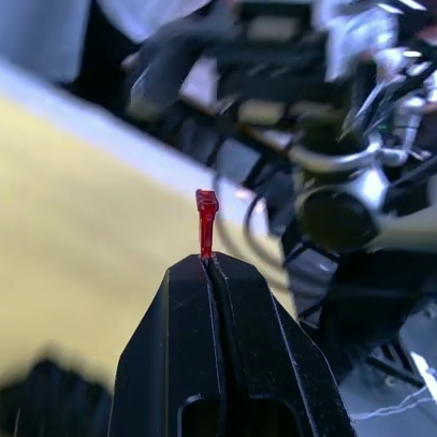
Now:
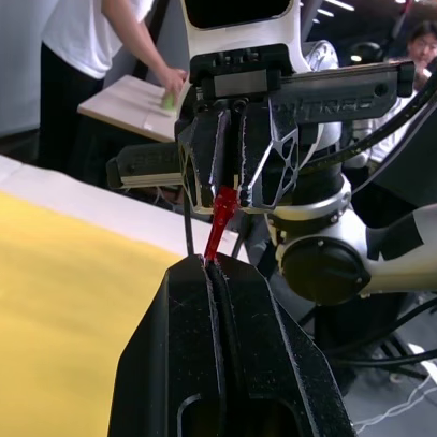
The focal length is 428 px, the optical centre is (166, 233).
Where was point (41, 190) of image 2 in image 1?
[79, 122]
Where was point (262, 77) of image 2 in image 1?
moved
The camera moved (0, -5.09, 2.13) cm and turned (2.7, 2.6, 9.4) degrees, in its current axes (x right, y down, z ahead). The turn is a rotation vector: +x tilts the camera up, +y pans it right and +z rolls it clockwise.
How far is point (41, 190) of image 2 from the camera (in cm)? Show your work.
Same point in image 1: (79, 122)
Lens distortion: small
Without the rotation = (79, 122) rotated by (-2.7, -2.6, -9.4) degrees = (44, 159)
Shift in y = 159 - 190 = -31 px
Pixels from centre = 159 - 233 = -74 px
Depth = (focal length * move down - pixels from centre * move ahead) / shift = (428 * (-5.09) - (-74) * 2.13) / (-31) = (-2178.52 - (-157.62)) / (-31) = -2020.9 / (-31) = 65.2 cm
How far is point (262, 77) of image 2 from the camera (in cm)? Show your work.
Same point in image 1: it moved, so can't triangulate
Estimated depth ≈ 15.2 cm
